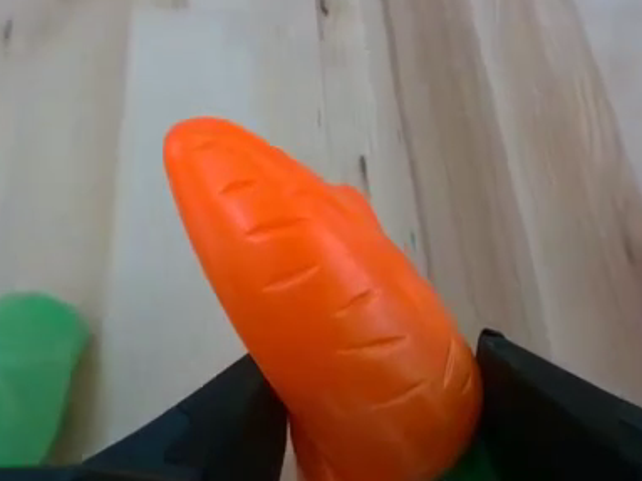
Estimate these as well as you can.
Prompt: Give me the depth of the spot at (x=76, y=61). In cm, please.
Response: 20.0

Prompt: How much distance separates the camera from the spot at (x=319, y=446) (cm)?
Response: 8.5

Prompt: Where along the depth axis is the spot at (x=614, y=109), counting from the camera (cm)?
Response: 19.8

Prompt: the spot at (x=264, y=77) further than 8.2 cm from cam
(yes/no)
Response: yes

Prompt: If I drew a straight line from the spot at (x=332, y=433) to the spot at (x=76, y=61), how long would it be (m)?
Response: 0.176

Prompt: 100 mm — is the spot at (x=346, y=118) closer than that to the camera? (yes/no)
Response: no

